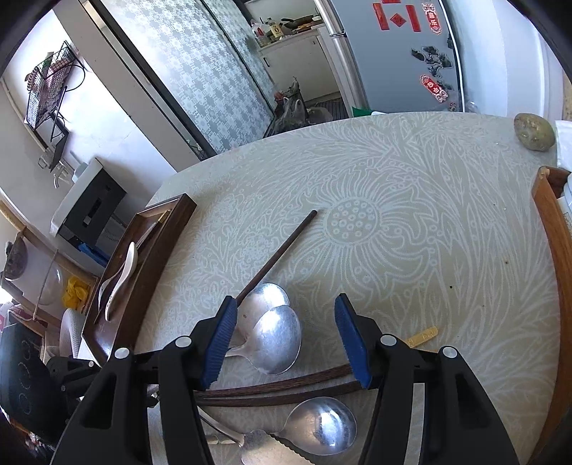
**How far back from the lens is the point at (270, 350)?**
10.9 cm

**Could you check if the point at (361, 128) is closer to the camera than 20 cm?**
no

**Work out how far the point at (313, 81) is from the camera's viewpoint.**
164.8 cm

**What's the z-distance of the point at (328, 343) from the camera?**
12.6 cm

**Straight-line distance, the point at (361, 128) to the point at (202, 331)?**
28.5 cm

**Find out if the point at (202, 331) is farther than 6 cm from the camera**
yes

